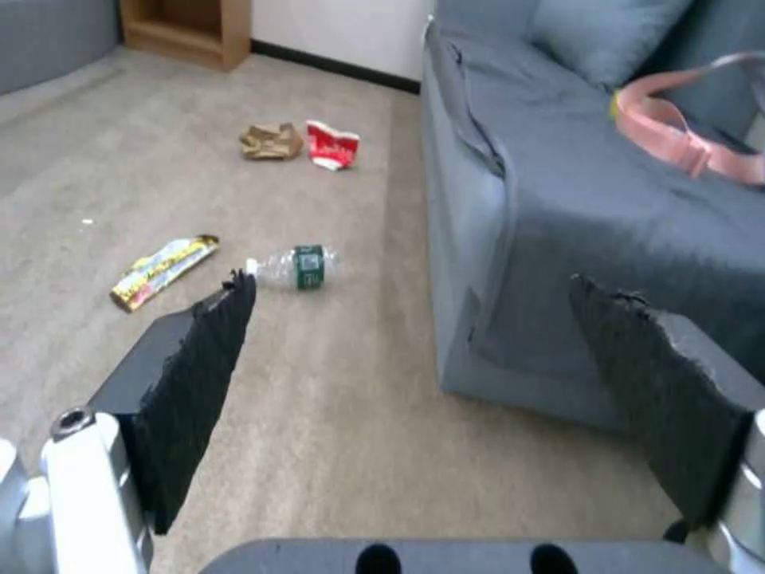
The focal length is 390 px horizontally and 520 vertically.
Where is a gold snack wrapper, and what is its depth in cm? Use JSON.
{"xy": [155, 272], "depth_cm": 71.5}
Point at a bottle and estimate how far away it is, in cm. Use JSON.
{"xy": [304, 268], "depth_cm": 76.9}
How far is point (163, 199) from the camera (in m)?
0.91
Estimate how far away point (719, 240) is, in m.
0.52
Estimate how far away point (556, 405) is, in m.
0.68
